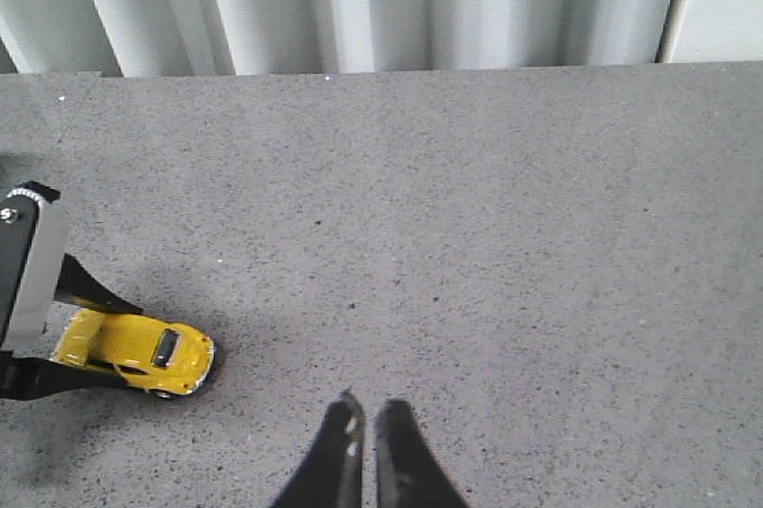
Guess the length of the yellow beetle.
roughly 0.099 metres
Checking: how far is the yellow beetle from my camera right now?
roughly 0.424 metres
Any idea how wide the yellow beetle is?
roughly 0.042 metres
